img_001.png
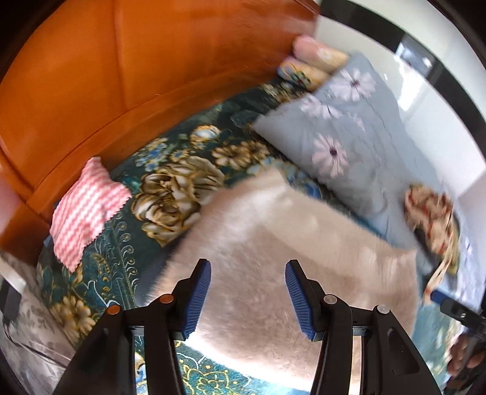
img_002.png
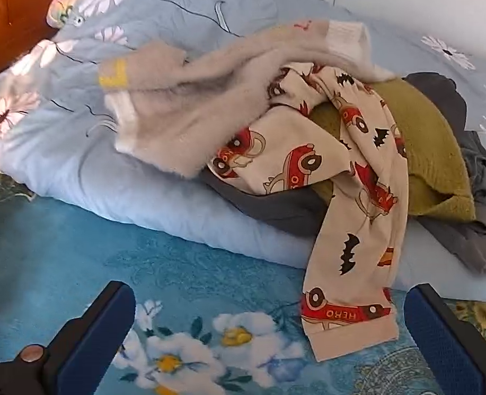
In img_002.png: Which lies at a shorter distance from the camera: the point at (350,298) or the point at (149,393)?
the point at (149,393)
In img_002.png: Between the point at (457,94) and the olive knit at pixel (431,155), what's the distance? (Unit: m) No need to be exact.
about 0.20 m
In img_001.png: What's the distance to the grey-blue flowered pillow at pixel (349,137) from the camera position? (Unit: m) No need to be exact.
about 0.55 m
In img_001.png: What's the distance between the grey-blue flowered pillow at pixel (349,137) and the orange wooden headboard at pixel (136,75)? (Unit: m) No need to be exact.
about 0.67 m
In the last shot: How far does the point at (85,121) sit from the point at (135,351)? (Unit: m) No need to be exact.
about 0.34 m
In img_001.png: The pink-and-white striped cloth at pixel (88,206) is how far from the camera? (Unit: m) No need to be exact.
about 0.28 m
